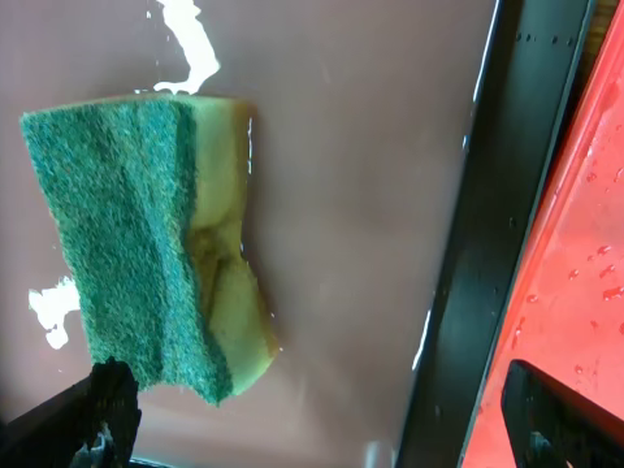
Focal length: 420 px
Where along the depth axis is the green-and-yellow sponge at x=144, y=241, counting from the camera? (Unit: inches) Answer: About 5.0in.
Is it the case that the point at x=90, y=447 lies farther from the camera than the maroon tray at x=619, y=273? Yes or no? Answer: No.
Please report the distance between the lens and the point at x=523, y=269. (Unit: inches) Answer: About 5.5in.
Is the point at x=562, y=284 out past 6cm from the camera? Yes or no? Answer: Yes.
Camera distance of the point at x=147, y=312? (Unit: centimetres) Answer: About 13.3cm.
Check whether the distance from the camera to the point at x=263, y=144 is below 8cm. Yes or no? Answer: No.
